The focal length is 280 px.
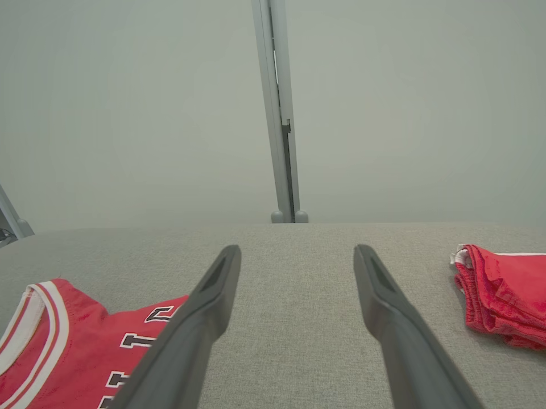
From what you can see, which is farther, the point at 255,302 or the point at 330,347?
the point at 255,302

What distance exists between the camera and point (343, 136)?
0.73m

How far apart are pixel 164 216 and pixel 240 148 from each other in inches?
14.35

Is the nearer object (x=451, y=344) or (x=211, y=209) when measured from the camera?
(x=451, y=344)

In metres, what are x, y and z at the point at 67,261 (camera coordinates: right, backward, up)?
(-0.338, -0.472, -0.095)

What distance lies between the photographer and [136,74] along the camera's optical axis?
0.77 meters

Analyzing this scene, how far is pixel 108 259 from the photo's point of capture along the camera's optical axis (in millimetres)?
459

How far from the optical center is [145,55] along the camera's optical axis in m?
0.75

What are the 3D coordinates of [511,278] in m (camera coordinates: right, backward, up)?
(0.232, -0.251, -0.071)

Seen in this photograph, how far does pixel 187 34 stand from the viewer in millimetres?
710

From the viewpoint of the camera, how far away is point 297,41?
666mm

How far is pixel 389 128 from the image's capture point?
0.70 m

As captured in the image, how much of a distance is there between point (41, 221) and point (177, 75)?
0.79 m

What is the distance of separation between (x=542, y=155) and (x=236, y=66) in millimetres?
779

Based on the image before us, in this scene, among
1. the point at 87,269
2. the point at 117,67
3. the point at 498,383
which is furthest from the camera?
the point at 117,67

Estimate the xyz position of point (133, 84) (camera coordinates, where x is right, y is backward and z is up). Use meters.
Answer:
(-0.366, -0.786, 0.316)

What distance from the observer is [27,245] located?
577 mm

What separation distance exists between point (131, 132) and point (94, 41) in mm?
230

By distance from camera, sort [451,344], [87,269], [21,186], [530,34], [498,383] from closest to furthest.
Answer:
[498,383] → [451,344] → [87,269] → [530,34] → [21,186]

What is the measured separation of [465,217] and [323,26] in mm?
610

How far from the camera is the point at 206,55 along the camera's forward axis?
72.2cm

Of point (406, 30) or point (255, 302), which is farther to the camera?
point (406, 30)

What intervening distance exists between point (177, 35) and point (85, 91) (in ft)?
1.05
